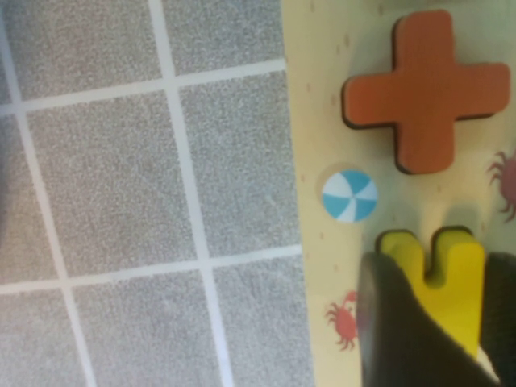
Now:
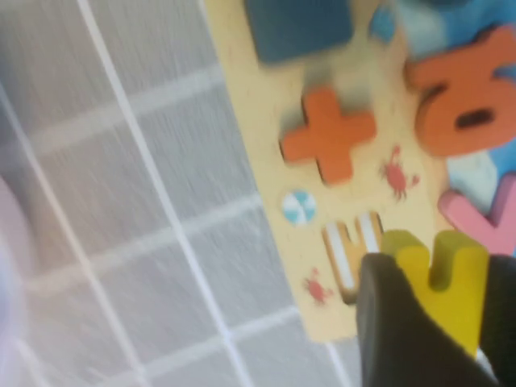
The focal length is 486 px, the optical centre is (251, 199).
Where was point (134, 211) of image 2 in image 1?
[147, 222]
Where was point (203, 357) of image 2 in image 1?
out of view
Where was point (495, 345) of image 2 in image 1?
on the gripper
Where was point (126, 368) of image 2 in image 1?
out of view
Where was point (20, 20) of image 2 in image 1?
out of view
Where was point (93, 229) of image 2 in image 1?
[85, 233]
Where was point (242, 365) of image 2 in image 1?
out of view
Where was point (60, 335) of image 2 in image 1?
[13, 362]
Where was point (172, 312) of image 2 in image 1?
[168, 368]
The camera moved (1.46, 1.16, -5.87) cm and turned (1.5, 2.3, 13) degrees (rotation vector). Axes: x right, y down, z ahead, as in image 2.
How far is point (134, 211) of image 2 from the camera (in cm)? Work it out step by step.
In image 1: (147, 222)
Lens distortion: small
With the camera's turn undone = (147, 222) rotated by (-1.5, -2.3, -13) degrees = (136, 260)
Shift in y = 260 - 211 = 49 px
Pixels from centre = 260 - 199 = 61 px
Depth = (focal length × move down - pixels from centre × move ahead) / shift = (486 × 1.16 - 61 × (-5.87)) / 49 = (563.76 - (-358.07)) / 49 = 921.83 / 49 = 18.8 cm
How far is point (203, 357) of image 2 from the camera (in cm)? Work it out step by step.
In image 1: out of view, so can't triangulate
Depth by eye ≈ 20.3 cm
